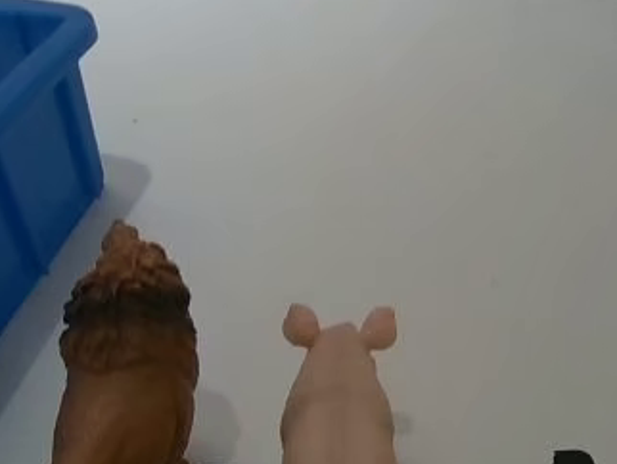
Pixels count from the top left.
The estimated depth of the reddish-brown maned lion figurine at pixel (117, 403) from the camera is 18.0cm.
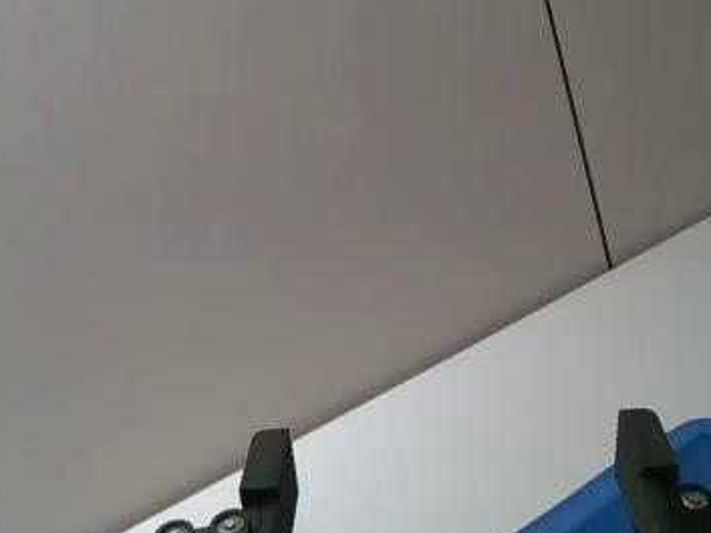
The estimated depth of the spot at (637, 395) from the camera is 49.1cm.
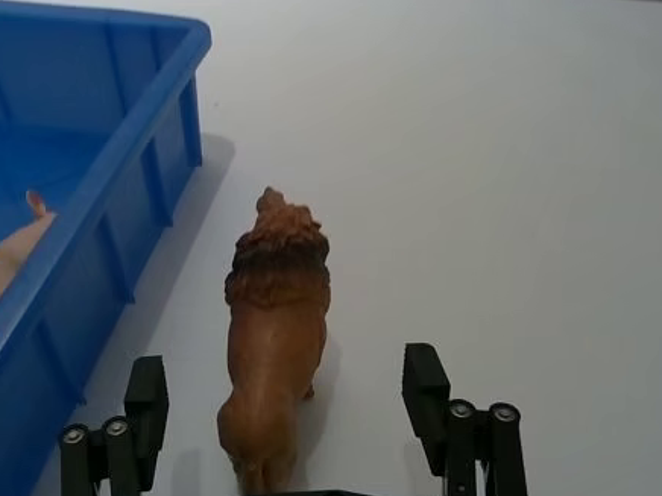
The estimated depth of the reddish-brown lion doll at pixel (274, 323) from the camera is 18.0cm.
